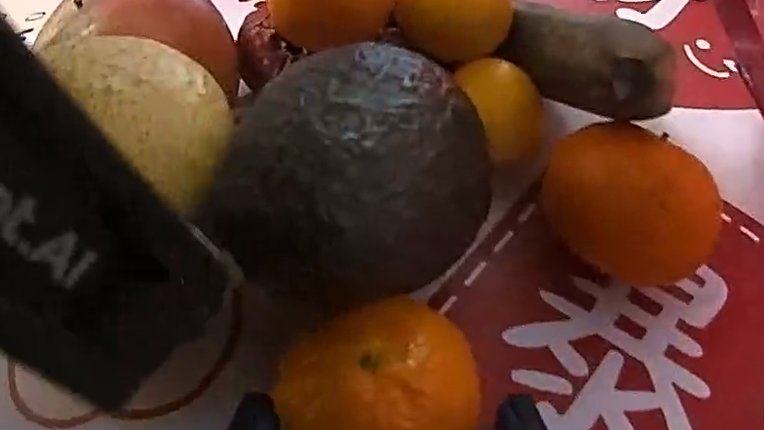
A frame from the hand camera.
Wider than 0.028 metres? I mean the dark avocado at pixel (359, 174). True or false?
True.
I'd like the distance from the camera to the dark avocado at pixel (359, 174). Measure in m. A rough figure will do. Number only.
0.10
